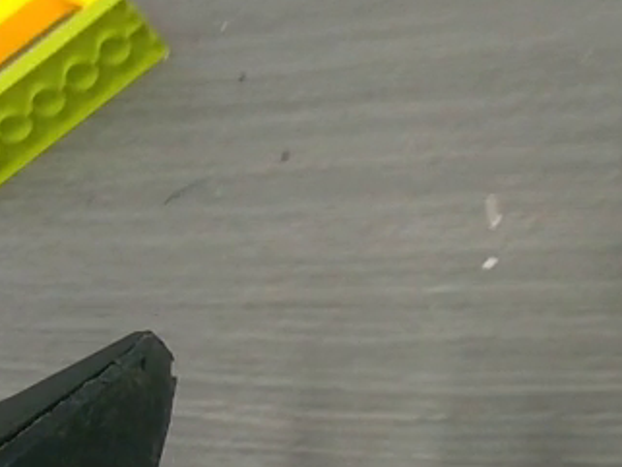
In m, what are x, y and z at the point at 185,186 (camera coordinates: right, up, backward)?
(-0.043, 0.016, -0.309)

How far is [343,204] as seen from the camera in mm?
276

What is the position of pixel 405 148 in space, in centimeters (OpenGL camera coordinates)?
(3.2, 2.8, -27.7)

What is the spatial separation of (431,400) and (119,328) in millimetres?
114

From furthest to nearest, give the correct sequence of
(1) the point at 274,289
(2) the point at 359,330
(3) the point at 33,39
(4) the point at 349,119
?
(3) the point at 33,39 > (4) the point at 349,119 > (1) the point at 274,289 > (2) the point at 359,330

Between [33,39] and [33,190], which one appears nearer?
[33,190]

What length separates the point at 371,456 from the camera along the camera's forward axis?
22.9 cm

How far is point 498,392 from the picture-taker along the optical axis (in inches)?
8.77

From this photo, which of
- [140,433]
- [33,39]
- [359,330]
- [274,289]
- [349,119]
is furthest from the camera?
[33,39]

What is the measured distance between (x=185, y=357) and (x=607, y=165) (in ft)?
0.47

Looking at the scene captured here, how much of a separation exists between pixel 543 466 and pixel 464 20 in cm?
16.1

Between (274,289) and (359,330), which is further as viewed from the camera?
(274,289)

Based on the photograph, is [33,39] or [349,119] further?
[33,39]

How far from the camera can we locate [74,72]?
1.110 ft

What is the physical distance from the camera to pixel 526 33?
28.1 cm

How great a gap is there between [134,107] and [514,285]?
0.17 m

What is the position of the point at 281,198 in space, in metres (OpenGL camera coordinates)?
(-0.009, 0.012, -0.288)

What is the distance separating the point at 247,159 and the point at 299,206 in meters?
0.03

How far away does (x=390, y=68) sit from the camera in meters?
0.30

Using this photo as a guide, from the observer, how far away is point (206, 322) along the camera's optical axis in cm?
27.5

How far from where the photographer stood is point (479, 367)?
0.750 feet

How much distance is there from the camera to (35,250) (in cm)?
32.3

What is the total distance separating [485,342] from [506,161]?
0.199 ft
